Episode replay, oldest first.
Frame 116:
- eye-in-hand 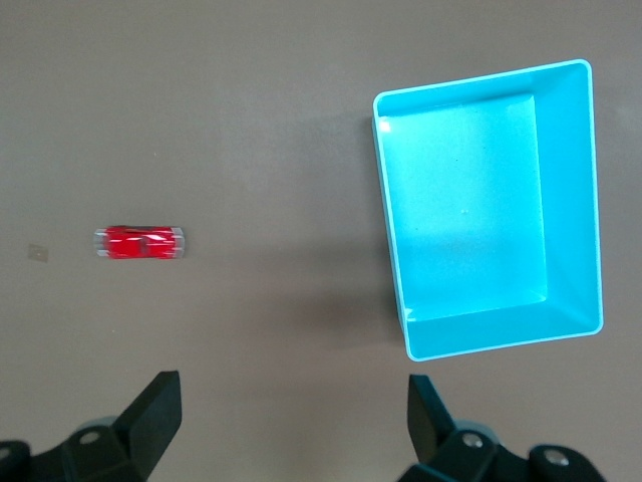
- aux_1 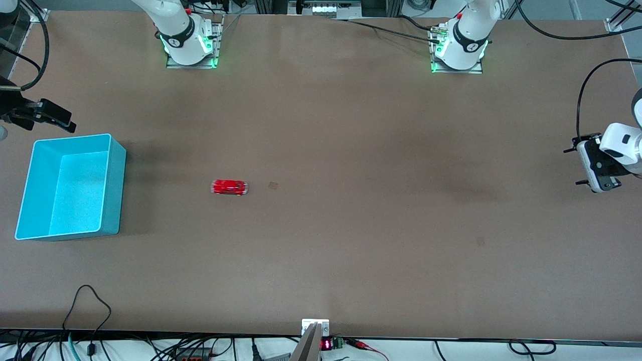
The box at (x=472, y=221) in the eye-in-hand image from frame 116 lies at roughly fifty-five centimetres from the camera.
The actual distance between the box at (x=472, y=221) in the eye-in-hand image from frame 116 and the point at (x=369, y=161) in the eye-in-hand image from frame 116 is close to seventeen centimetres.
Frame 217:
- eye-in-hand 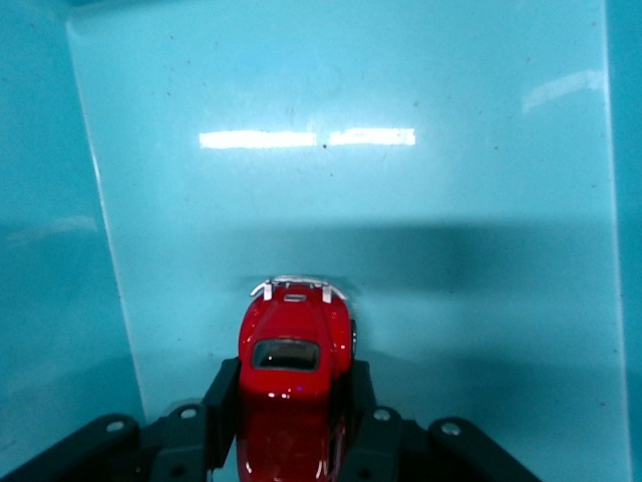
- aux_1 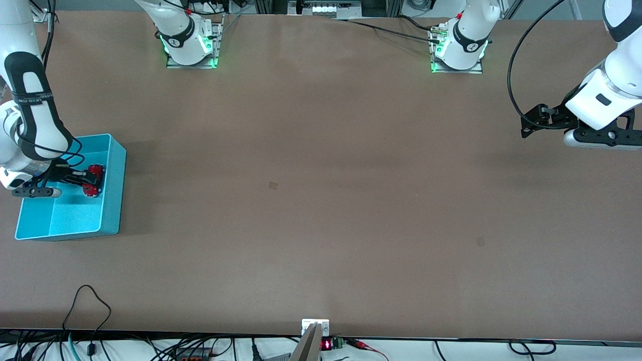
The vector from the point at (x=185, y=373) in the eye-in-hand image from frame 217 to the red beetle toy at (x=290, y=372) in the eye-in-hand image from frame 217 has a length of eight centimetres.
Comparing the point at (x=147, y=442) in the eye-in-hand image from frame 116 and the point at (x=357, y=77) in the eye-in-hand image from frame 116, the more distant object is the point at (x=357, y=77) in the eye-in-hand image from frame 116.
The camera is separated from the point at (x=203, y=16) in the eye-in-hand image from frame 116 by fifty-one centimetres.
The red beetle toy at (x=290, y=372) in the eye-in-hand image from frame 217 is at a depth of thirteen centimetres.
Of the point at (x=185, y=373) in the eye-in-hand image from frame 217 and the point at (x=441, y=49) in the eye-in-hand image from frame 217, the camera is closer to the point at (x=441, y=49) in the eye-in-hand image from frame 217.
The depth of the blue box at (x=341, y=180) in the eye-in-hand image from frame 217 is sixteen centimetres.
